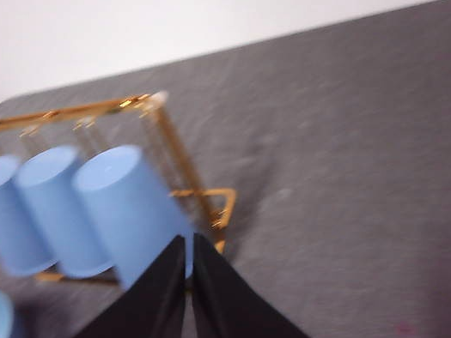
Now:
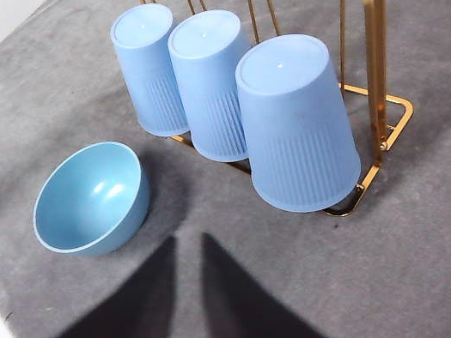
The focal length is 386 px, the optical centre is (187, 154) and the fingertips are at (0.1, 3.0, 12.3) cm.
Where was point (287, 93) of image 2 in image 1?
[116, 181]
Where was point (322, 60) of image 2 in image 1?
[136, 155]
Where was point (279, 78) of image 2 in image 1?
[109, 175]
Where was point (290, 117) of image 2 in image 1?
[127, 200]
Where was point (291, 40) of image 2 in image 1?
[114, 150]
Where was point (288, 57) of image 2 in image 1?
[113, 161]
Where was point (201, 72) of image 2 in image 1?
[51, 193]
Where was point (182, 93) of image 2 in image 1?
[40, 221]
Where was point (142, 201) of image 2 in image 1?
out of view
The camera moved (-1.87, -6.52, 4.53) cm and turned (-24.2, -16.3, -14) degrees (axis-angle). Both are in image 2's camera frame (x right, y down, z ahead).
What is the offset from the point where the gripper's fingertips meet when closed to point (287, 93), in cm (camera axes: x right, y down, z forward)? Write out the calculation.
In image 1: (116, 181)
Lens distortion: small
Without the rotation = (116, 181) rotated by (24.2, 16.3, 14) degrees = (243, 8)
Shift in y = 8 − 93 = -85 px
Pixels from centre = 8 − 154 = -146 px
Depth = (focal length × move down − pixels from centre × move ahead) ÷ shift = (386 × (-6.52) − (-146) × 4.53) ÷ (-85) = (-2516.72 − (-661.38)) ÷ (-85) = -1855.34 ÷ (-85) = 21.8 cm
Right of the camera = (x − centre x) × depth ÷ focal length = (287 − 187) × 21.8 ÷ 386 = 5.6 cm
Down from the camera = (y − centre y) × depth ÷ focal length = (93 − 154) × 21.8 ÷ 386 = -3.4 cm
Offset = (right, down, depth) − fingertips = (5.6, -3.4, 21.8) − (0.1, 3.0, 12.3) = (5.5, -6.4, 9.5) cm
Between the fingers? no
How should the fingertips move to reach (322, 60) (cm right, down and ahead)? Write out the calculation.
In image 1: (136, 155)
Lens distortion: small
Without the rotation = (136, 155) rotated by (24.2, 16.3, 14) degrees = (271, -18)
Shift in y = -18 − 60 = -78 px
Pixels from centre = -18 − 154 = -172 px
Depth = (focal length × move down − pixels from centre × move ahead) ÷ shift = (386 × (-6.52) − (-172) × 4.53) ÷ (-78) = (-2516.72 − (-779.16)) ÷ (-78) = -1737.56 ÷ (-78) = 22.3 cm
Right of the camera = (x − centre x) × depth ÷ focal length = (322 − 187) × 22.3 ÷ 386 = 7.8 cm
Down from the camera = (y − centre y) × depth ÷ focal length = (60 − 154) × 22.3 ÷ 386 = -5.4 cm
Offset = (right, down, depth) − fingertips = (7.8, -5.4, 22.3) − (0.1, 3.0, 12.3) = (7.7, -8.4, 10.0) cm
Between the fingers? no
